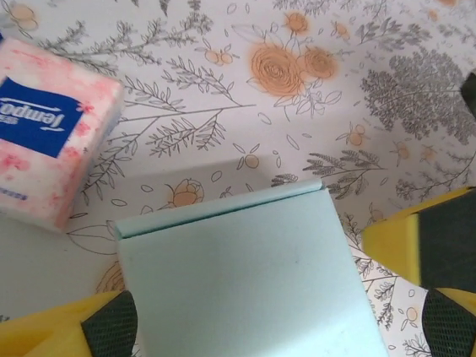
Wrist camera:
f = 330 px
If a rail moved the gripper sideways until it reached the pink tissue packet @ (61, 108), would it carry the gripper left or right in the camera image? Format: JSON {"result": "left"}
Would a rule saying the gripper must be to the left of the pink tissue packet @ (61, 108), in the camera's view, be satisfied? Format: JSON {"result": "no"}
